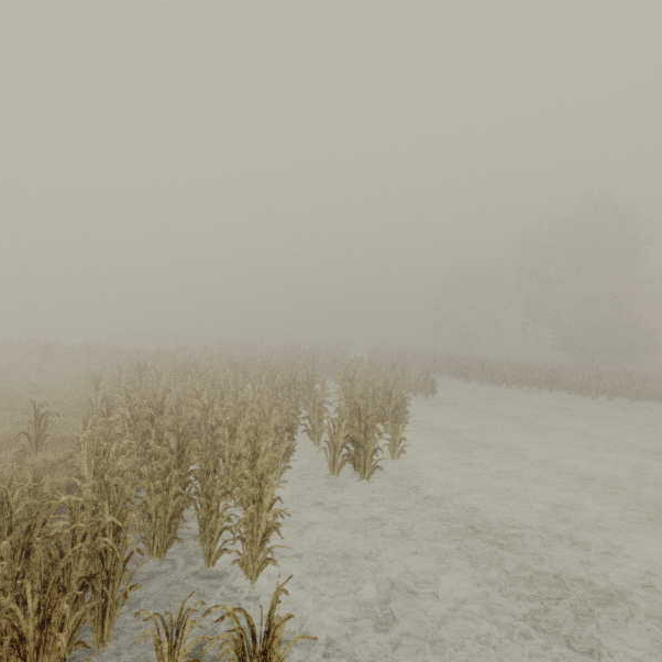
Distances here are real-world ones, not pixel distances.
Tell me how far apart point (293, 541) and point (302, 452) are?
455 cm

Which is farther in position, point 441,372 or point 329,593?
point 441,372

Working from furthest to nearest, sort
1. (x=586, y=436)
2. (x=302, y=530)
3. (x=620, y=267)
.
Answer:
(x=620, y=267)
(x=586, y=436)
(x=302, y=530)

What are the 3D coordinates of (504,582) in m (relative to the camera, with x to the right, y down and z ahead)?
(2.81, 4.09, 5.77)

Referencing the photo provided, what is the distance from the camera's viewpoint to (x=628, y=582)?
600 cm

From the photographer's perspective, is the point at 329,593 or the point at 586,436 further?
the point at 586,436

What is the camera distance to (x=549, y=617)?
16.8 feet

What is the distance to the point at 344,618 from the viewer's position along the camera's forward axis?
15.7 feet

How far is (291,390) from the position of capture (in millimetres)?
13951

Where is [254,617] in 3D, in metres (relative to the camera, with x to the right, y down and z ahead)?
(-1.01, 3.78, 4.66)

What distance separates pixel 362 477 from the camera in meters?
8.81

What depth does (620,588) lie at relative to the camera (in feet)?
19.1

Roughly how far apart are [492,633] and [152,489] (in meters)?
5.21

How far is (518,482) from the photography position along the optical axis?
9.80 m

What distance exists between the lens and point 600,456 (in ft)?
40.4

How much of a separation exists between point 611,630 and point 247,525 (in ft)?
17.4

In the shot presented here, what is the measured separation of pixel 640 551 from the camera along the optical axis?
6.91 meters

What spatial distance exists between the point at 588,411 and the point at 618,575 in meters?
16.4

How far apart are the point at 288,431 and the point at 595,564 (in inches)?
275

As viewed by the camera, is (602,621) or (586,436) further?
(586,436)

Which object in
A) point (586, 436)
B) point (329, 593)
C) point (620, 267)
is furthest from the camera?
point (620, 267)
